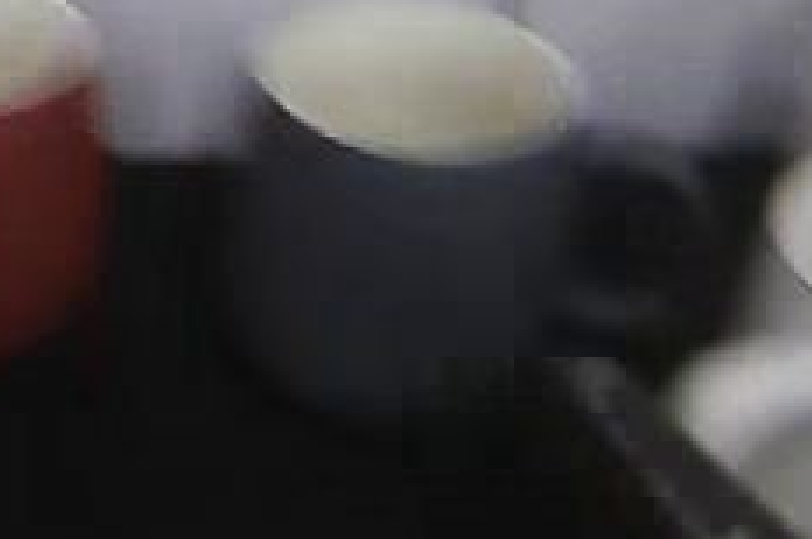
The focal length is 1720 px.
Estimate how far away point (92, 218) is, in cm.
45.4
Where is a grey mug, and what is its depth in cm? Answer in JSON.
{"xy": [425, 173], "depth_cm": 40.2}
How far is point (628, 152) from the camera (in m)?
0.513
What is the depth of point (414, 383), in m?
0.416
